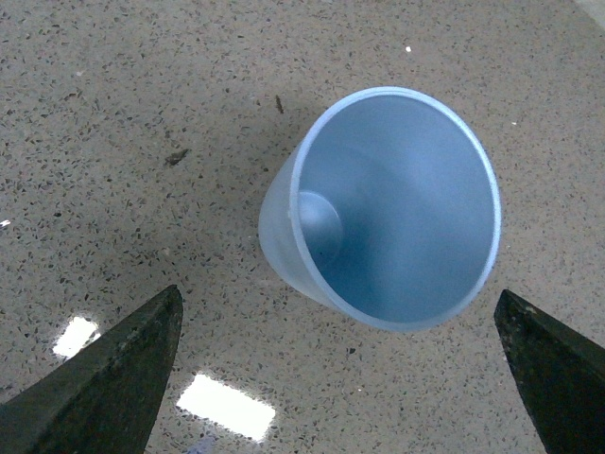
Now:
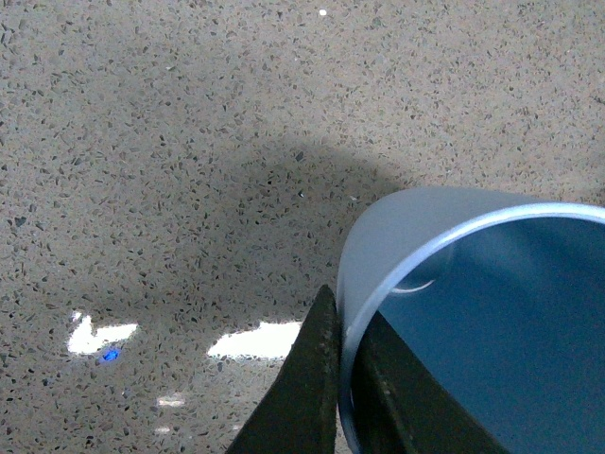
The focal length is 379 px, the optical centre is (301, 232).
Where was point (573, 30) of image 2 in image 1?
out of view
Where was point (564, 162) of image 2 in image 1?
out of view
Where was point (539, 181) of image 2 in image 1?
out of view
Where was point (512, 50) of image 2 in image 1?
out of view
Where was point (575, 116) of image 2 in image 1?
out of view
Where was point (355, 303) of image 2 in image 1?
on the gripper
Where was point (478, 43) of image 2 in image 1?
out of view
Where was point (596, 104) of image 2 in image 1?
out of view
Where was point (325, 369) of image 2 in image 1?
on the gripper
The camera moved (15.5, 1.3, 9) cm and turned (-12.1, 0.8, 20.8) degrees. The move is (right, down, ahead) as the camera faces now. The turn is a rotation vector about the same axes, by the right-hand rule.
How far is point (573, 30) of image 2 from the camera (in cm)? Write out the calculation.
In image 1: out of view, so can't triangulate
Depth: about 23.3 cm
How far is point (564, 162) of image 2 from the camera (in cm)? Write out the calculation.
In image 1: out of view, so can't triangulate
Depth: about 23.1 cm
